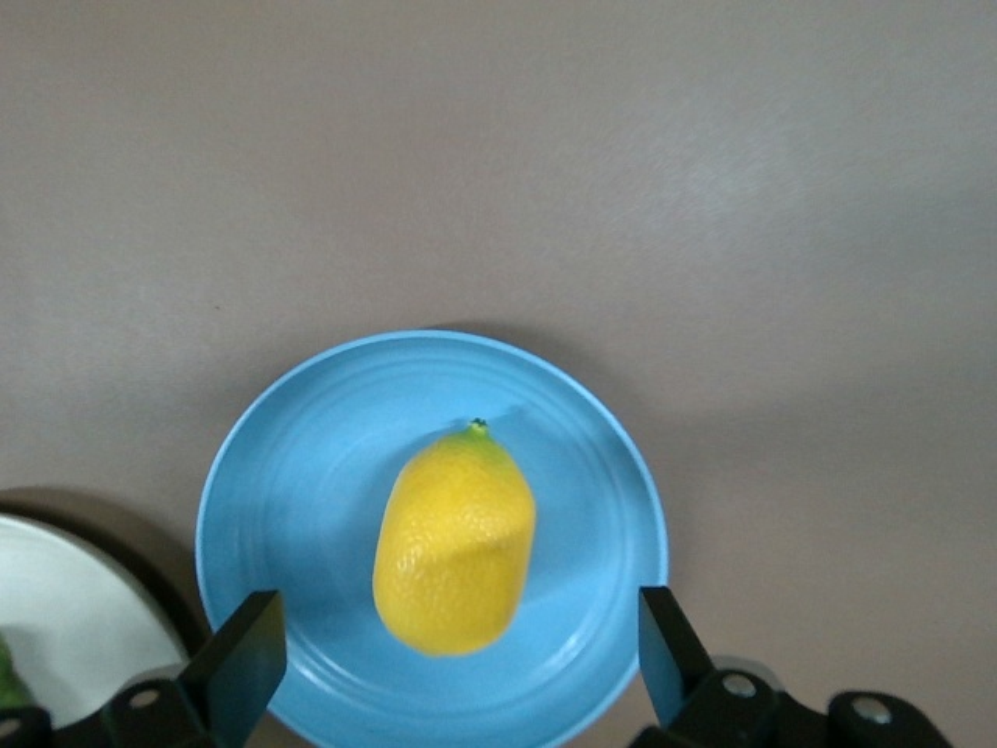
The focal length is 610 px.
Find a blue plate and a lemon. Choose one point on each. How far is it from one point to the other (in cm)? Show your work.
Blue plate: at (306, 468), depth ≈ 26.1 cm
Lemon: at (452, 561), depth ≈ 21.0 cm
Difference in the image plane ≈ 7.2 cm
Depth difference = 26.1 - 21.0 = 5.1 cm
Distance = √(difference in the image plane² + depth difference²) = √(7.2² + 5.1²) = 8.8 cm
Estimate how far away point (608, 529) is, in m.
0.26
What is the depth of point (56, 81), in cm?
25.3
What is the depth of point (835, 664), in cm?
27.7
